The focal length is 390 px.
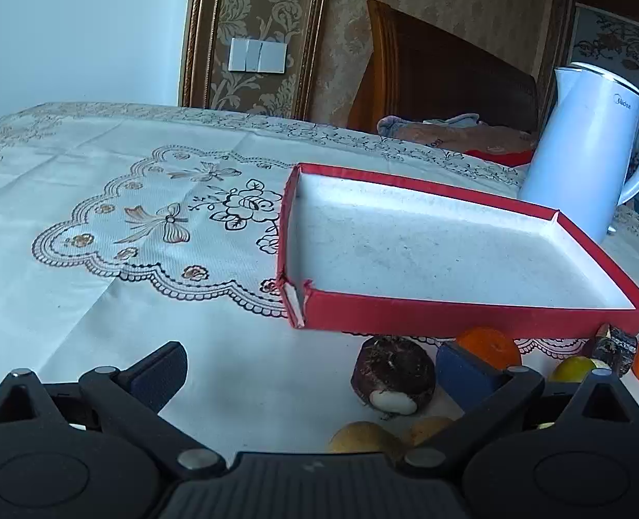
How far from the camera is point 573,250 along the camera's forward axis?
14.43 inches

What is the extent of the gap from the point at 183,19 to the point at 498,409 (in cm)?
98.3

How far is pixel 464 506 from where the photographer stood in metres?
0.05

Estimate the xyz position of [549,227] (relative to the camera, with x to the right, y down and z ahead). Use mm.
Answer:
(274, -37, 403)

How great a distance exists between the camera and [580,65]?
1.233ft

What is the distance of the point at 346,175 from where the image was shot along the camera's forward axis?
36.2 cm

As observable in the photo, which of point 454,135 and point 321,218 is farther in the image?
point 454,135

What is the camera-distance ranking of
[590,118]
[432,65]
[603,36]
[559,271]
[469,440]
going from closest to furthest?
[469,440]
[559,271]
[590,118]
[432,65]
[603,36]

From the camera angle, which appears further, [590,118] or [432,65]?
[432,65]

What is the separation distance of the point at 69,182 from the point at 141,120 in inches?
10.11

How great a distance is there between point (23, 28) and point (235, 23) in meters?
0.55

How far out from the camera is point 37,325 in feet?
0.56

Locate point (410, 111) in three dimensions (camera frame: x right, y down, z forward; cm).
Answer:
(33.1, -53.5, 130.5)

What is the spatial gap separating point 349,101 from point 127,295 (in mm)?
1249

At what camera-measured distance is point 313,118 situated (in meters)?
1.23

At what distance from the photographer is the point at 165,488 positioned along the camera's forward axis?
0.05 m

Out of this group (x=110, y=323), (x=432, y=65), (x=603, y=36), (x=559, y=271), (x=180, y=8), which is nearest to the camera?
(x=110, y=323)

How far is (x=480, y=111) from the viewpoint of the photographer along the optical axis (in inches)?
66.24

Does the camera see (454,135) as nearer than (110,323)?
No

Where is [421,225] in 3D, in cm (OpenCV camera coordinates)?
(9.8, -3.2, 36.3)

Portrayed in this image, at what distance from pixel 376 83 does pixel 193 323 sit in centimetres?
119.2

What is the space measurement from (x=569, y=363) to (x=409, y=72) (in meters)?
1.29

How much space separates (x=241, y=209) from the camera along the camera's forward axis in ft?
1.09
